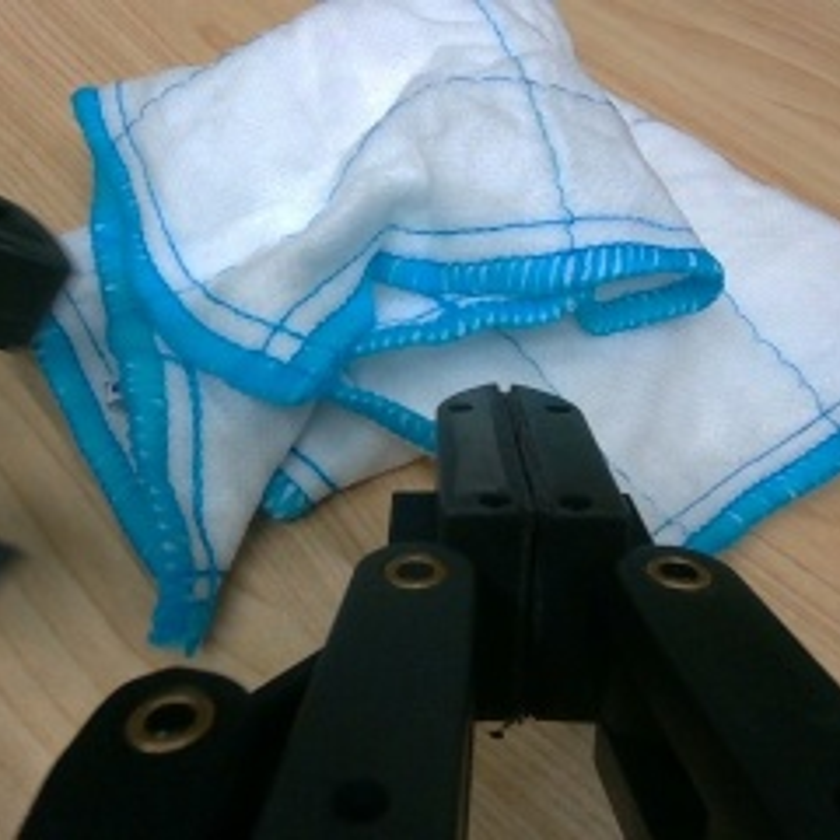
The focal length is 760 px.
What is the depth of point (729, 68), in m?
0.230
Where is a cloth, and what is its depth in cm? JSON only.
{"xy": [393, 229], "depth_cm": 14.1}
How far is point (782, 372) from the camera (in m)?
0.154
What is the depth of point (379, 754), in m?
0.049
